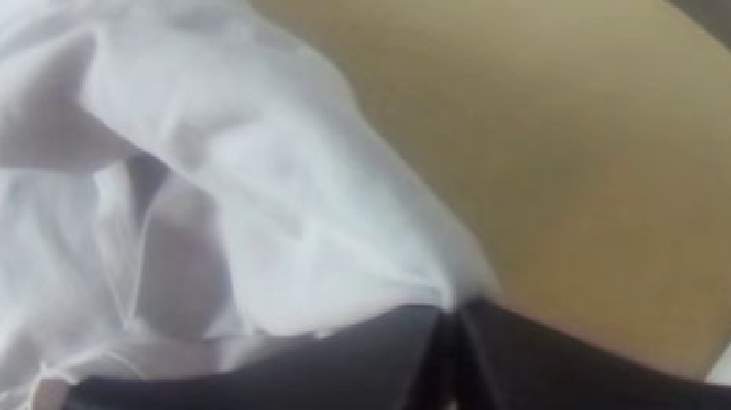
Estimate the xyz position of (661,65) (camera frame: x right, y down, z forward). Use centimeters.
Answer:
(11.5, -5.5, 18.5)

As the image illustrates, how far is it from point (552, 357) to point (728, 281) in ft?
0.47

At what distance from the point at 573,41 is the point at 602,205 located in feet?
0.21

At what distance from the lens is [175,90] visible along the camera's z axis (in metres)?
0.15

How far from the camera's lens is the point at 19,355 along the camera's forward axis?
0.17m

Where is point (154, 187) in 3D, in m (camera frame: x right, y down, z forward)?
(-0.069, -0.005, 0.166)

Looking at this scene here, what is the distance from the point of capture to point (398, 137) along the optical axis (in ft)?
0.60

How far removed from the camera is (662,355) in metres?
0.16

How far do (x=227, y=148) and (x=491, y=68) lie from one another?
101 millimetres

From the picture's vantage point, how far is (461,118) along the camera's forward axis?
7.26 inches

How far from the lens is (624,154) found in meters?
0.18

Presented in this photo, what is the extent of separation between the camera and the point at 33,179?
0.581 feet

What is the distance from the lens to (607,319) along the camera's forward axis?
163 millimetres

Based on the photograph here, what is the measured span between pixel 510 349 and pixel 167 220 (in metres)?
0.13

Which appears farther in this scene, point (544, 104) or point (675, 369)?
point (544, 104)

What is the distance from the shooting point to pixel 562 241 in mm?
171

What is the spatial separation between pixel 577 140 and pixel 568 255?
42mm

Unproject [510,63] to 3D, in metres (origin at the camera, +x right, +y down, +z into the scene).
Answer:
(0.052, -0.052, 0.189)

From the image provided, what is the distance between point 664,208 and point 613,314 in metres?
0.04

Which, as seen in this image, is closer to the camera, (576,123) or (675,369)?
(675,369)
